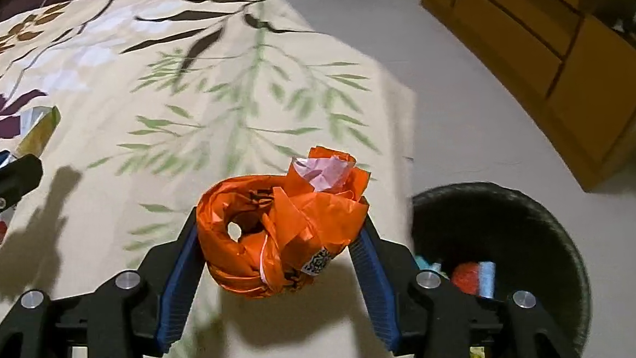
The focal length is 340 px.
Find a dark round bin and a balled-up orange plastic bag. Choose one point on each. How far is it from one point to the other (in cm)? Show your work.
Dark round bin: pixel (472, 219), depth ~ 31.5 cm
Balled-up orange plastic bag: pixel (296, 219), depth ~ 9.1 cm
Offset across the image ~ 21.6 cm
Depth offset = 31.5 - 9.1 = 22.4 cm
Straight-line distance = sqrt(offset across the image**2 + depth offset**2) = sqrt(21.6**2 + 22.4**2) = 31.1 cm
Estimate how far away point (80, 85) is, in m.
0.256
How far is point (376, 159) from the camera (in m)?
0.191
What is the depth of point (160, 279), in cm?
7.4
